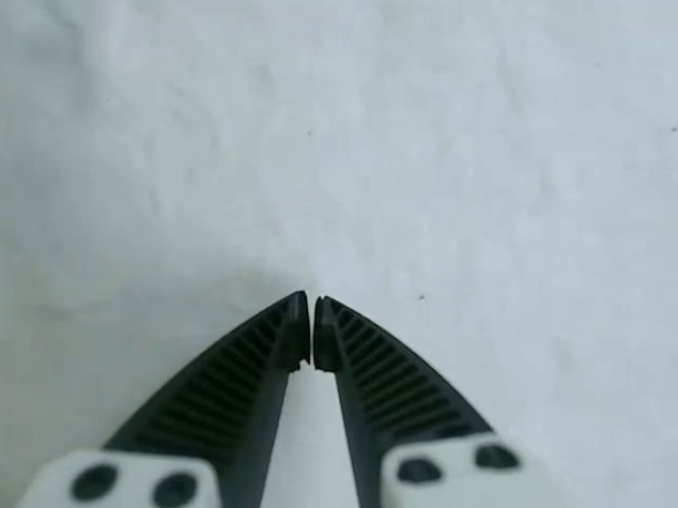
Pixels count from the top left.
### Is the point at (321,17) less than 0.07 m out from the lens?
No

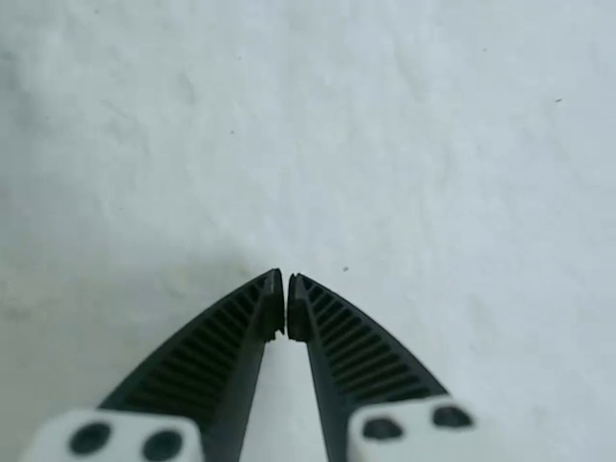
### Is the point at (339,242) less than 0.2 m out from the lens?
Yes

